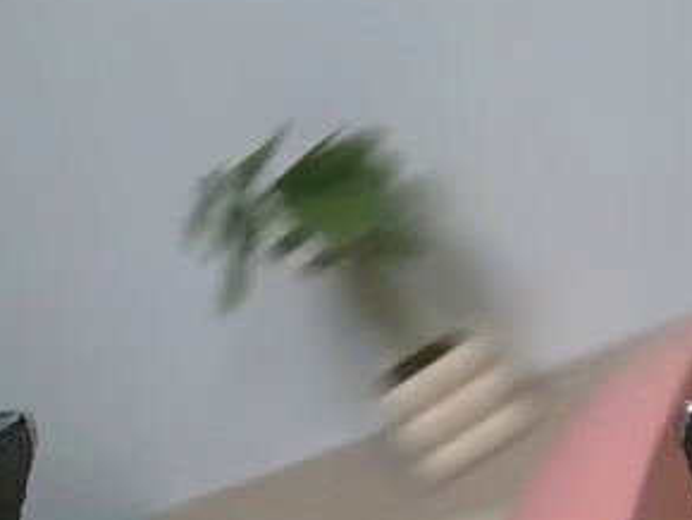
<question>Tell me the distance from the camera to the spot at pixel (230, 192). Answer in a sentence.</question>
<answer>Measured from the camera, the spot at pixel (230, 192) is 0.827 metres away.</answer>
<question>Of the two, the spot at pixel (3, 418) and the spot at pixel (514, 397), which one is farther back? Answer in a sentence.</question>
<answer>Comparing the spot at pixel (514, 397) and the spot at pixel (3, 418), the more distant object is the spot at pixel (514, 397).</answer>
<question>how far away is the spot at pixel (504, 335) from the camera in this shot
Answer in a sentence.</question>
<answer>The camera sees the spot at pixel (504, 335) at a depth of 0.785 metres.</answer>
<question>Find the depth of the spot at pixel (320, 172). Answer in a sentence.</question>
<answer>The spot at pixel (320, 172) is at a depth of 0.693 metres.</answer>
